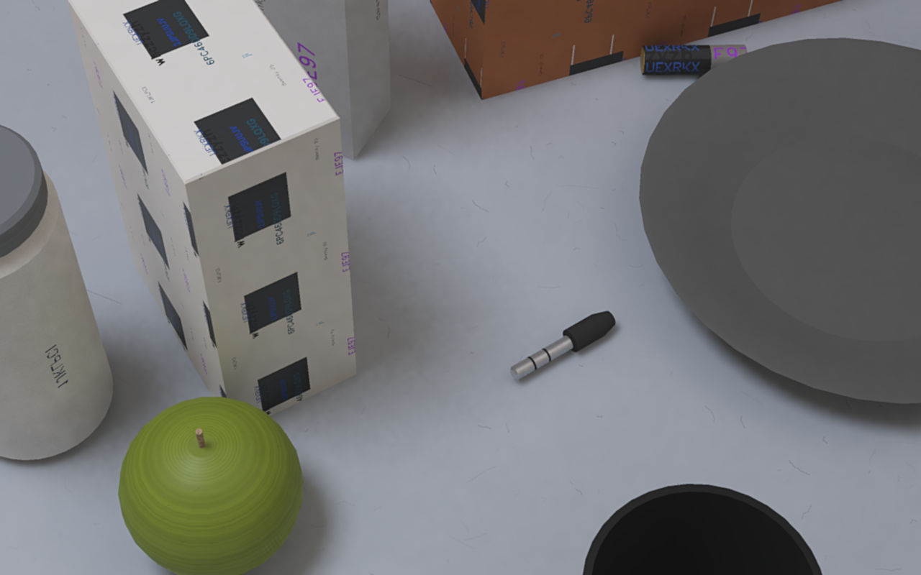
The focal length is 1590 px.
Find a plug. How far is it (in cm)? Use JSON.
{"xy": [567, 343], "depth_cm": 67.3}
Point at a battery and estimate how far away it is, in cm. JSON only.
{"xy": [686, 58], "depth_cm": 76.4}
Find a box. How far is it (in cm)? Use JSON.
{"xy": [227, 190], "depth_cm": 53.4}
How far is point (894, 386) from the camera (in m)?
0.650
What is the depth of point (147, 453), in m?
0.581
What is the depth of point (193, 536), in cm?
57.2
